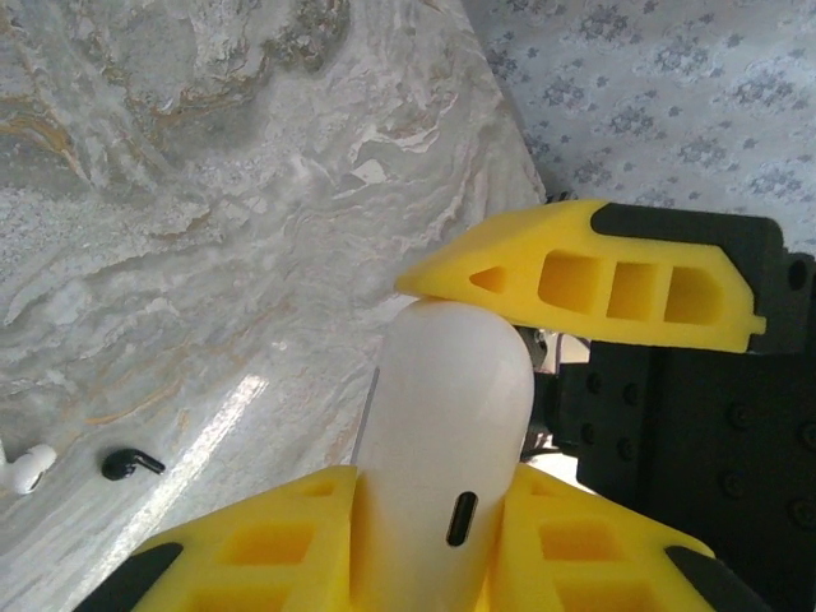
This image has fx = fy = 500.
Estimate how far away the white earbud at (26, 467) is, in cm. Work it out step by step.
True size ≈ 1.9 cm
Edge pixels: (25, 494), (28, 451)
Size in the image = sqrt((28 - 25)^2 + (494 - 451)^2) = 43 px
Distance = focal length * true size / size in the image = 500 * 1.9 / 43 = 22.1 cm
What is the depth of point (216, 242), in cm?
31.0
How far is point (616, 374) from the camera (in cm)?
14.7
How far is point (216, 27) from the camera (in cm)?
31.0
